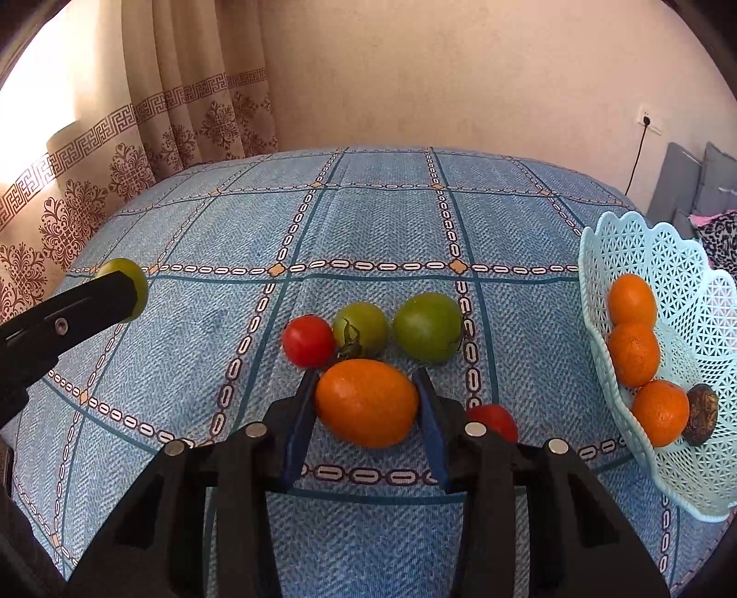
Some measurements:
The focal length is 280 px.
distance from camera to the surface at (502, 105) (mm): 725
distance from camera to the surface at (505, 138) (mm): 812
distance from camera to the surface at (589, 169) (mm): 785
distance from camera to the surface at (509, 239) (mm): 201
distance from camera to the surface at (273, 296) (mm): 176
